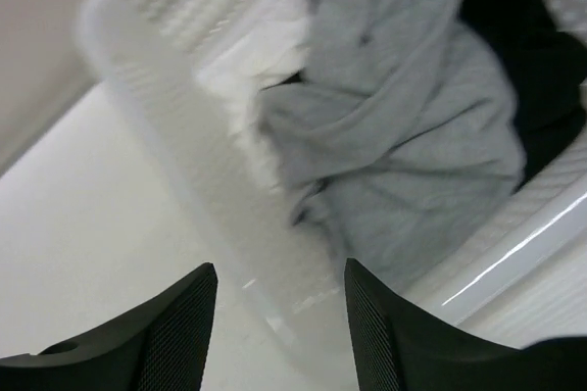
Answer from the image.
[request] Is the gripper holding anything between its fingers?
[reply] No, the gripper is open with nothing between its fingers.
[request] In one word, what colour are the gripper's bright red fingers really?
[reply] Black
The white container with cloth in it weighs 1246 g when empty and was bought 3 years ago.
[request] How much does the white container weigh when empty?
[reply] 1246 g
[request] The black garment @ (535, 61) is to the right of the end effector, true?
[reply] yes
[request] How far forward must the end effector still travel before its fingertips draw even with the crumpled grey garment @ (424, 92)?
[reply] 124 mm
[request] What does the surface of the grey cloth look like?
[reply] Creased and folded
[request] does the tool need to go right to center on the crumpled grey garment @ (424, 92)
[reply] yes
